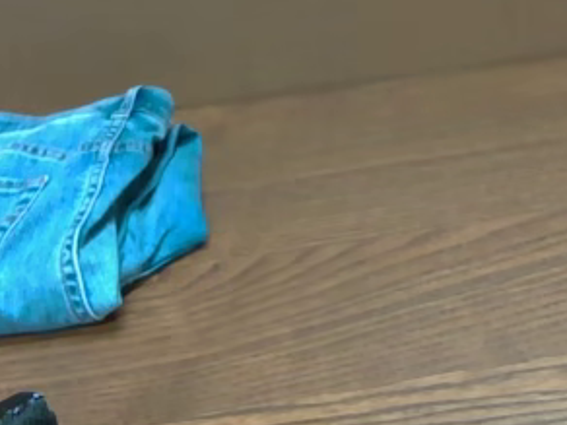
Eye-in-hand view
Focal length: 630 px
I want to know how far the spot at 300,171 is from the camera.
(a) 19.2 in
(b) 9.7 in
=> a
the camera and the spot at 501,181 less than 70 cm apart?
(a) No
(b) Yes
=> b
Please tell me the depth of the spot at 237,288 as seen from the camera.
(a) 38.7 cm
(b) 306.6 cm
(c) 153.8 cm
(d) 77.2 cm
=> a
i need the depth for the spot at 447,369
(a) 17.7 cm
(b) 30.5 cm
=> b
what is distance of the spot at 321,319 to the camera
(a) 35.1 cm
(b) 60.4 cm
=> a
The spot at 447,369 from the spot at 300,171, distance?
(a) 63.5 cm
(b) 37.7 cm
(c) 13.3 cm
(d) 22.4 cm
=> d
